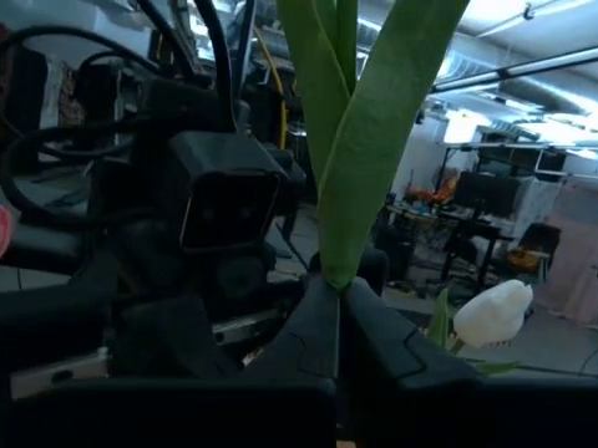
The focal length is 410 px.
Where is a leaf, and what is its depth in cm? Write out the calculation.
Location: (409, 50)
Edge pixels: (342, 120), (404, 145)
Apparent span = sqrt((404 - 342)**2 + (145 - 120)**2) = 67 px
Physical span ~ 1.7 cm
Distance = focal length * physical span / apparent span = 410 * 1.7 / 67 = 10.4 cm
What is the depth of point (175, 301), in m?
0.153
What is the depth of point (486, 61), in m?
4.398
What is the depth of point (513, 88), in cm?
467.3
